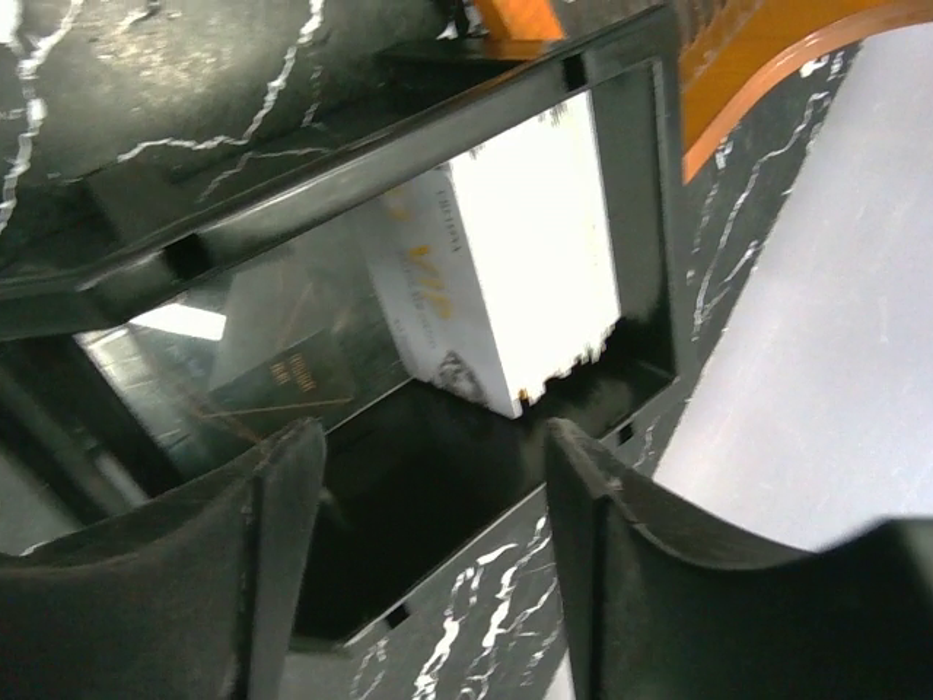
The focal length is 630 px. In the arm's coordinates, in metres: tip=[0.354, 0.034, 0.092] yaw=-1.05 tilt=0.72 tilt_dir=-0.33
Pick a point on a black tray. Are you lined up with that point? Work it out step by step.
Black tray: at (283, 201)
Going straight down, the gripper lands at: (305, 329)
Gap right in the picture ≈ -0.030 m
Gap up in the picture ≈ 0.056 m
Picture right, in the arm's axes = (cos(yaw), sin(yaw)) = (cos(-1.05), sin(-1.05)) = (0.498, -0.867)
Picture up, in the arm's axes = (-sin(yaw), cos(yaw)) = (0.867, 0.498)
Move = gap right * picture right + gap up * picture up = -0.030 * (0.498, -0.867) + 0.056 * (0.867, 0.498) = (0.034, 0.054) m
New position = tip + move = (0.354, 0.034) + (0.034, 0.054) = (0.388, 0.088) m
Distance to move = sqrt(0.034^2 + 0.054^2) = 0.064 m
Lined up (within 0.02 m)? 0.064 >= 0.02, so no
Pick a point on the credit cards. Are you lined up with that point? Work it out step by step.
Credit cards: at (506, 263)
Going straight down, the gripper lands at: (305, 329)
Gap right in the picture ≈ 0.040 m
Gap up in the picture ≈ 0.029 m
Picture right, in the arm's axes = (cos(yaw), sin(yaw)) = (cos(-1.05), sin(-1.05)) = (0.498, -0.867)
Picture up, in the arm's axes = (-sin(yaw), cos(yaw)) = (0.867, 0.498)
Move = gap right * picture right + gap up * picture up = 0.040 * (0.498, -0.867) + 0.029 * (0.867, 0.498) = (0.045, -0.020) m
New position = tip + move = (0.354, 0.034) + (0.045, -0.020) = (0.399, 0.014) m
Distance to move = sqrt(0.045^2 + (-0.020)^2) = 0.049 m
Lined up (within 0.02 m)? 0.049 >= 0.02, so no
